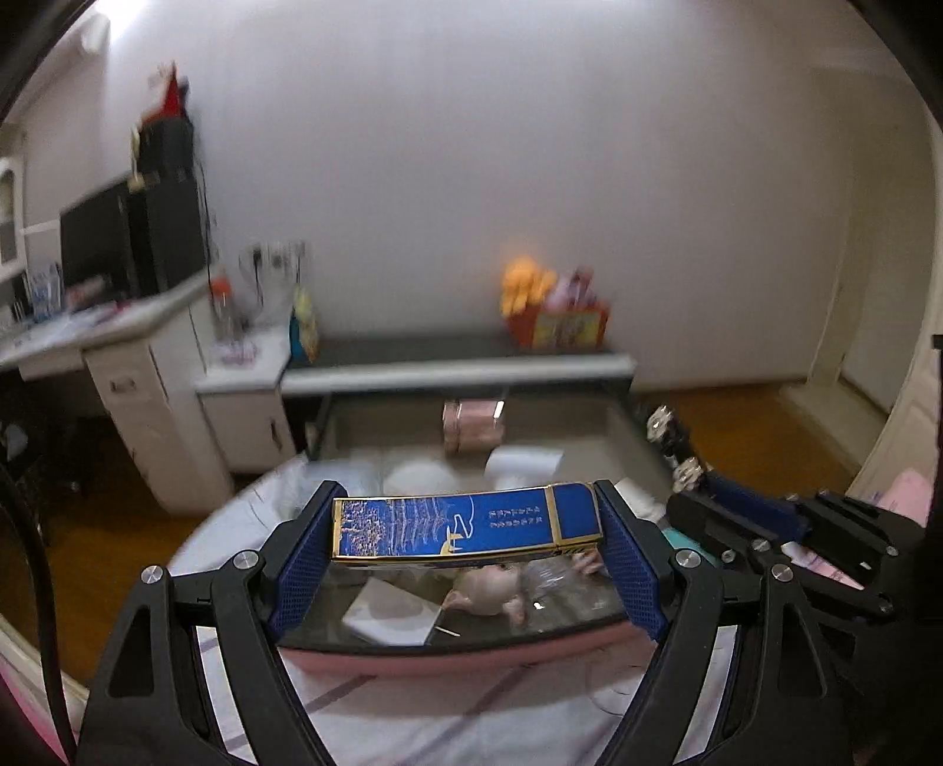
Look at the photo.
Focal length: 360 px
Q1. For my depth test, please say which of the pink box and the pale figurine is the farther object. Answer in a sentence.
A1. In terms of distance to the camera, between the pink box and the pale figurine the larger belongs to the pink box.

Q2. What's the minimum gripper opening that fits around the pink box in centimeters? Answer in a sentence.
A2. The real-world width of the pink box is close to 5.1 centimeters.

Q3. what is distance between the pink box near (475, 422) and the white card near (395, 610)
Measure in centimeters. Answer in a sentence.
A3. A string stretched from the pink box to the white card would measure 16.5 centimeters.

